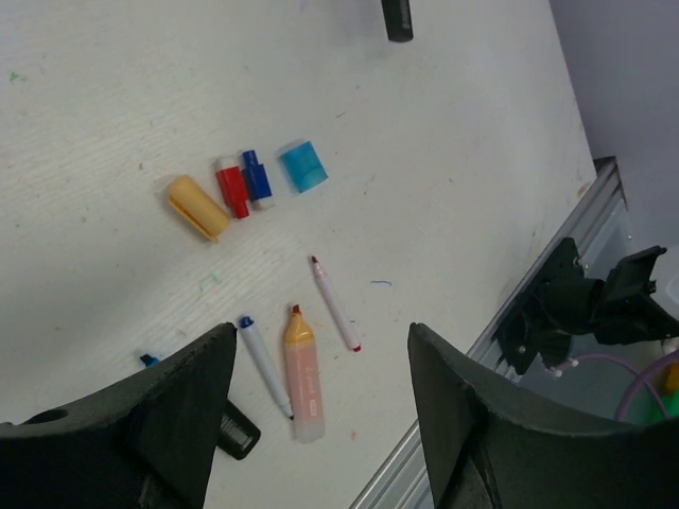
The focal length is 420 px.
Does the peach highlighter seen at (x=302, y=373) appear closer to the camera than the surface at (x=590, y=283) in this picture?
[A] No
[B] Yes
B
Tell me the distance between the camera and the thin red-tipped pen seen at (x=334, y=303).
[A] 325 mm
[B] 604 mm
A
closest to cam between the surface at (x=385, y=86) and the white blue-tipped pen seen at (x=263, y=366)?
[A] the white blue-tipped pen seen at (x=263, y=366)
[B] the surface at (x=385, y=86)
A
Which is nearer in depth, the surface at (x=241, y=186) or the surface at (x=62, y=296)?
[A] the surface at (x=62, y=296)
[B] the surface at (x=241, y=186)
A
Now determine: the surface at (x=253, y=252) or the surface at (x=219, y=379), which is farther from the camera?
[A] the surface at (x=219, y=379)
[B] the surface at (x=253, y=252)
B
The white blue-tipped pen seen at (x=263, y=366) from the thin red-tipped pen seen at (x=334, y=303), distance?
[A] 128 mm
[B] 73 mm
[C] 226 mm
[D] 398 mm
B
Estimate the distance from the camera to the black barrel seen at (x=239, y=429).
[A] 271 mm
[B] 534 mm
A
